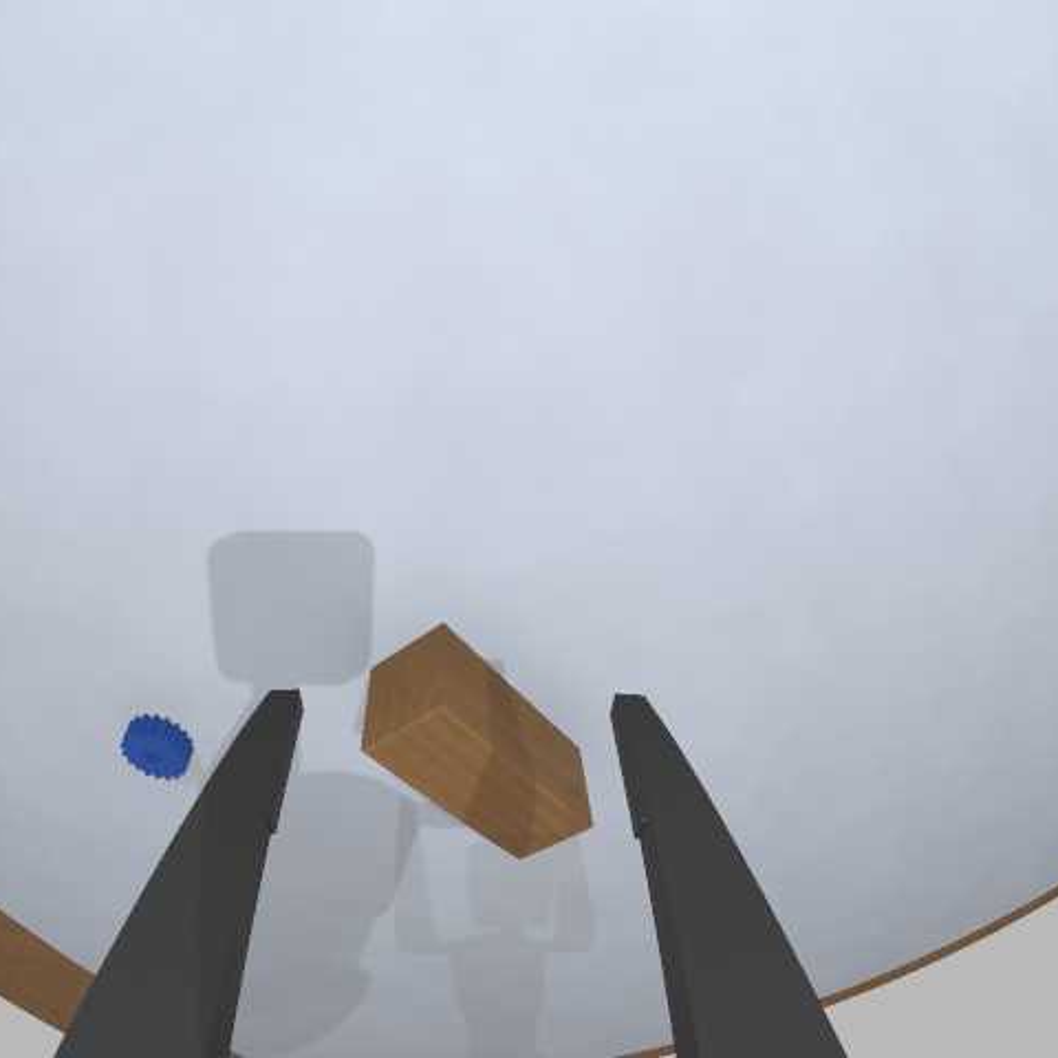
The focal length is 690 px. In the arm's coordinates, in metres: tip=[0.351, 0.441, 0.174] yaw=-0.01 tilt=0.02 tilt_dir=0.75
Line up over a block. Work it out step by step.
Block: at (474, 746)
Going straight down, the gripper lands at: (454, 465)
Error right in the picture: about 0.008 m
Error up in the picture: about -0.090 m
Picture right, in the arm's axes = (cos(yaw), sin(yaw)) = (cos(-0.01), sin(-0.01)) = (1.000, -0.010)
Picture up, in the arm's axes = (-sin(yaw), cos(yaw)) = (0.010, 1.000)
Move = error right * picture right + error up * picture up = 0.008 * (1.000, -0.010) + (-0.090) * (0.010, 1.000) = (0.007, -0.090) m
New position = tip + move = (0.351, 0.441) + (0.007, -0.090) = (0.358, 0.351) m
Length of the move = sqrt(0.007^2 + (-0.090)^2) = 0.090 m
Lined up to begin with (within 0.02 m)? 0.090 >= 0.02, so no
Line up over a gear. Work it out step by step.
Gear: at (157, 746)
Going straight down, the gripper lands at: (454, 465)
Error right in the picture: about -0.145 m
Error up in the picture: about -0.141 m
Picture right, in the arm's axes = (cos(yaw), sin(yaw)) = (cos(-0.01), sin(-0.01)) = (1.000, -0.010)
Picture up, in the arm's axes = (-sin(yaw), cos(yaw)) = (0.010, 1.000)
Move = error right * picture right + error up * picture up = -0.145 * (1.000, -0.010) + (-0.141) * (0.010, 1.000) = (-0.146, -0.140) m
New position = tip + move = (0.351, 0.441) + (-0.146, -0.140) = (0.205, 0.301) m
Length of the move = sqrt((-0.146)^2 + (-0.140)^2) = 0.202 m
Lined up to begin with (within 0.02 m)? 0.202 >= 0.02, so no
